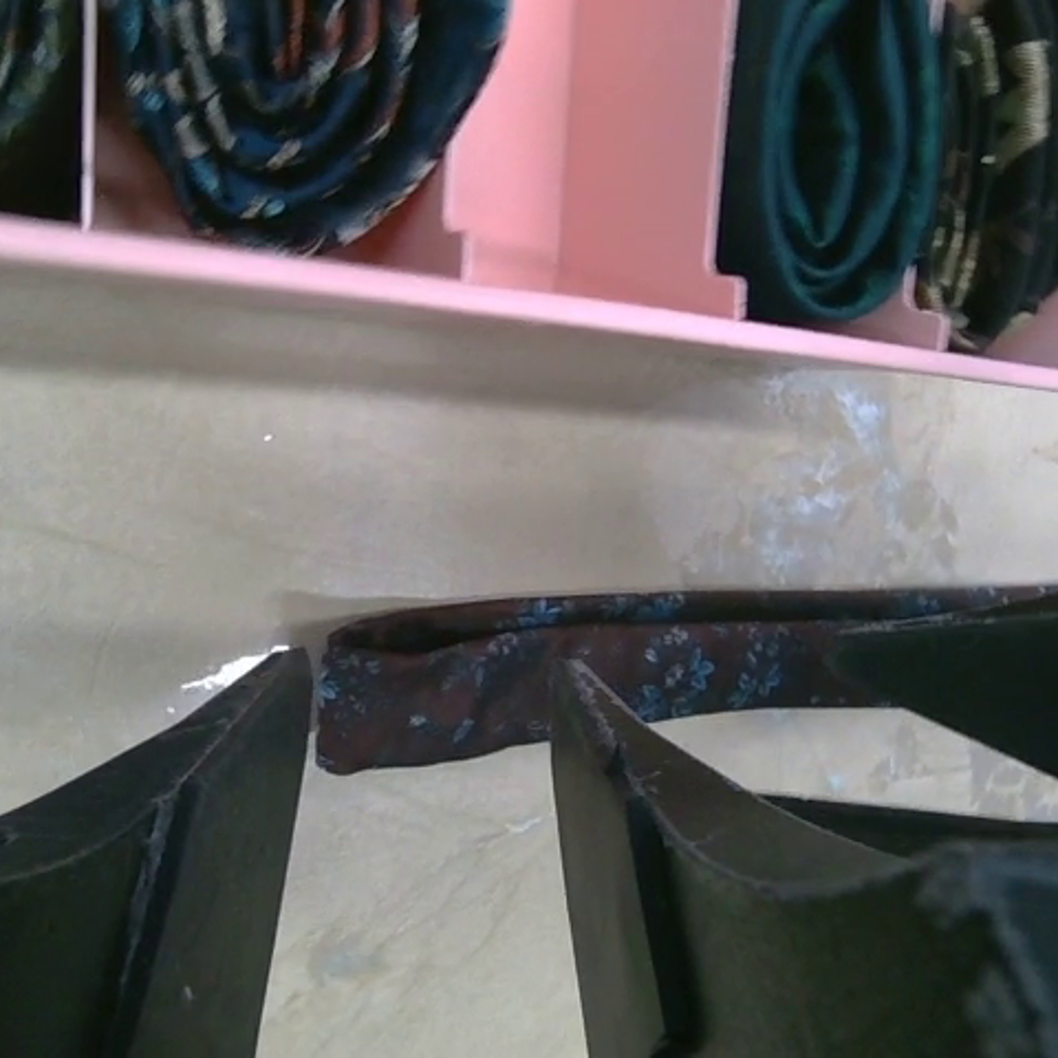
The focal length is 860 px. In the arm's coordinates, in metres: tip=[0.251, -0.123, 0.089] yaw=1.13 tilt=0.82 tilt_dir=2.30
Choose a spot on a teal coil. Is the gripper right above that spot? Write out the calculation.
Teal coil: pixel (836, 155)
Spot straight below the gripper: (317, 600)
Gap right in the image ≈ 0.105 m
Gap up in the image ≈ 0.106 m
Image right, in the arm's axes = (cos(yaw), sin(yaw)) = (cos(1.13), sin(1.13)) = (0.427, 0.904)
Image up, in the arm's axes = (-sin(yaw), cos(yaw)) = (-0.904, 0.427)
Move = gap right × image right + gap up × image up = 0.105 × (0.427, 0.904) + 0.106 × (-0.904, 0.427) = (-0.051, 0.140) m
Goal = tip + move = (0.251, -0.123) + (-0.051, 0.140) = (0.200, 0.017) m
Length of the move = √((-0.051)² + 0.140²) = 0.149 m
Lined up (within 0.02 m)? 0.149 ≥ 0.02, so no
